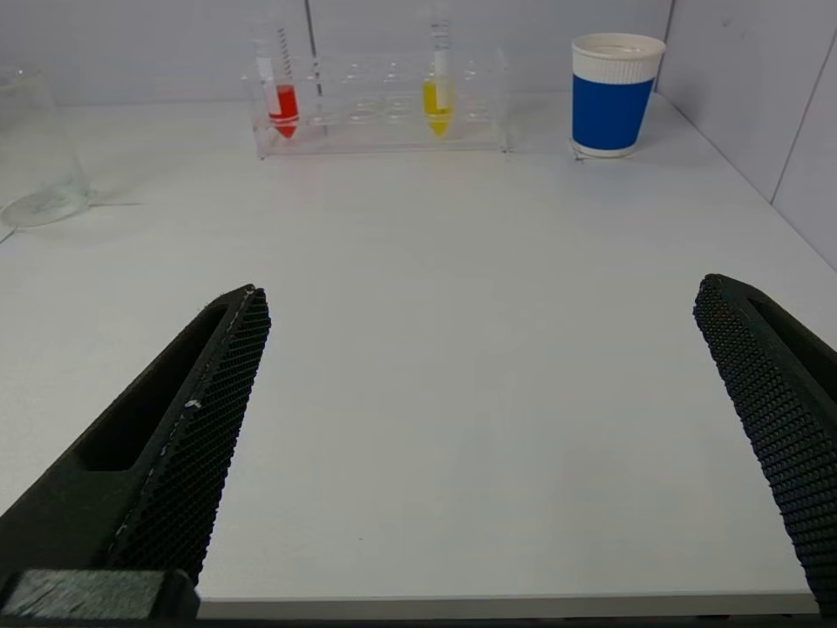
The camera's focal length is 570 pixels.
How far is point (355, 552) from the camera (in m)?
0.224
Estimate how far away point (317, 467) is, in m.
0.256
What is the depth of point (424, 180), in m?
0.487
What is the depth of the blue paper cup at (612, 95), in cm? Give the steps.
True size ≈ 6.3 cm
Edge pixels: (573, 95), (649, 95)
Size in the image = 649 − 573 = 76 px
Depth = focal length × true size ÷ size in the image = 570 × 6.3 ÷ 76 = 47.2 cm
